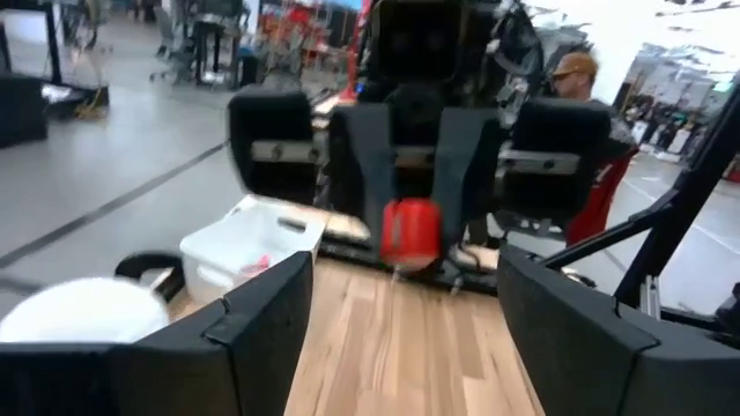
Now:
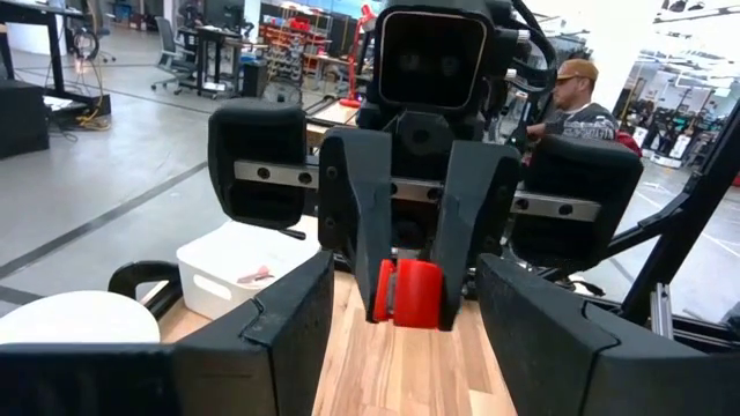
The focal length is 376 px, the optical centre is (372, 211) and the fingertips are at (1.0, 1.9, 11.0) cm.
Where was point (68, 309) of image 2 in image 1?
[74, 298]
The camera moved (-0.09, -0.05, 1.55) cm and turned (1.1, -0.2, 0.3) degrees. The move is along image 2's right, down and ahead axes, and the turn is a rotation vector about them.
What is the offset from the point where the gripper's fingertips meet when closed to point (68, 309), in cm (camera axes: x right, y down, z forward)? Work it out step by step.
Same point in image 1: (74, 298)
Lens distortion: small
Corrected for the turn = (74, 298) rotated by (-1.1, 0.2, -0.3) degrees = (75, 307)
Shift in x = 75 - 68 = 7 px, too small to triangulate
Estimated depth ≈ 24.3 cm
Right of the camera ≈ -19.9 cm
Down from the camera ≈ 6.4 cm
From the fingertips = (right, down, depth) - fingertips = (-19.9, 6.4, 24.3) - (1.0, 1.9, 11.0) = (-20.9, 4.5, 13.3) cm
Between the fingers? no
